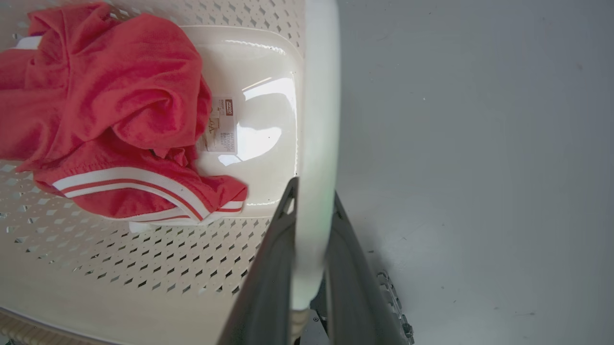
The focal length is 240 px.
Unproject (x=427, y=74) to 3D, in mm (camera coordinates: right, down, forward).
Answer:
(220, -171, 420)

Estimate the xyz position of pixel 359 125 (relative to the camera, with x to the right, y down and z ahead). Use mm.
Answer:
(104, -85, 456)

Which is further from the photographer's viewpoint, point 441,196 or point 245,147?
point 441,196

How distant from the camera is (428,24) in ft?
1.33

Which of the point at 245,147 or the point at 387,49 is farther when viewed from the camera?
the point at 387,49

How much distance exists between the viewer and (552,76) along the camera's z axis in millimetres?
383

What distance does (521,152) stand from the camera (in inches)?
16.29

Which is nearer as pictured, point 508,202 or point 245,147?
point 245,147

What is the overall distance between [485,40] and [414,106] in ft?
0.52

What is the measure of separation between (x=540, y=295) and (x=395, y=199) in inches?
14.09

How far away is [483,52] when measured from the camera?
1.306 feet

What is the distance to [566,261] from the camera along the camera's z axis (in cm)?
43.0

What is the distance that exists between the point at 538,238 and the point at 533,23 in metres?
0.39

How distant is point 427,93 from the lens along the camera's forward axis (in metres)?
0.42

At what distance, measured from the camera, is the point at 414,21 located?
409 mm

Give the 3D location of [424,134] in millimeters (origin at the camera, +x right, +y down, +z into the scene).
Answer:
(222, -64, 438)

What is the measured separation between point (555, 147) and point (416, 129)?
246 mm

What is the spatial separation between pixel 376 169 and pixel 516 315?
0.42 metres

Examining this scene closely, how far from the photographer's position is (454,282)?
475 millimetres

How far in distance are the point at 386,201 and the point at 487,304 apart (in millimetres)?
306

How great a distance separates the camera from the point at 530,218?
43.0cm
